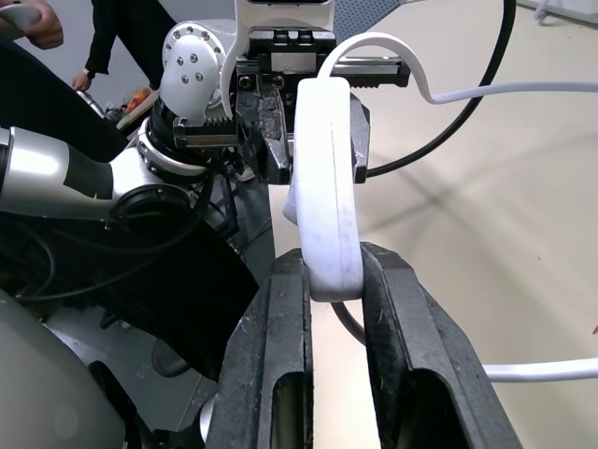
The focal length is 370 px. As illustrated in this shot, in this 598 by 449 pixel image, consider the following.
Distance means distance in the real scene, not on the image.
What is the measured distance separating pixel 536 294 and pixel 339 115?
155 mm

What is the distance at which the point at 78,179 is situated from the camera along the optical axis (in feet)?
0.927

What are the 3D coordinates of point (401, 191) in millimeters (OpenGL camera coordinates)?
(86, 26, -296)

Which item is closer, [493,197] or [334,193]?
[334,193]

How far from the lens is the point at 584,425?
0.472 feet

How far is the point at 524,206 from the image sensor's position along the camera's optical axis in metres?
0.224

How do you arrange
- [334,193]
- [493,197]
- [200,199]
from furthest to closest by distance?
[200,199]
[493,197]
[334,193]

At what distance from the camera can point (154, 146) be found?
28.8 centimetres

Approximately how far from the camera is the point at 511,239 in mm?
214

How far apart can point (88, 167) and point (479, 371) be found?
311 millimetres

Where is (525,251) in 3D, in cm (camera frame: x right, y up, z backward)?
(13.0, -1.5, -20.5)

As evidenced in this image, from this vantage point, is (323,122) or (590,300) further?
(590,300)

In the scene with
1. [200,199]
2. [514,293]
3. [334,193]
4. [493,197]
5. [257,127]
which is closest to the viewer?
[334,193]

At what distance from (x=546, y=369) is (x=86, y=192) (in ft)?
1.004

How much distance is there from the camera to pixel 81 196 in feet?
0.939

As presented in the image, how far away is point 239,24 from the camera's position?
17.1cm

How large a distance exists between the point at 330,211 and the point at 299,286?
0.022 meters

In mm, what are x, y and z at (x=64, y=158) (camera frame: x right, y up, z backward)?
(-176, 50, -278)

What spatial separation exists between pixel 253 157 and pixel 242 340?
0.093 m

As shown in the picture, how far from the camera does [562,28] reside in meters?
0.321

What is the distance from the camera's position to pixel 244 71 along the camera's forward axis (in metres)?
0.175

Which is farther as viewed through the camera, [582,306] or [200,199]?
[200,199]
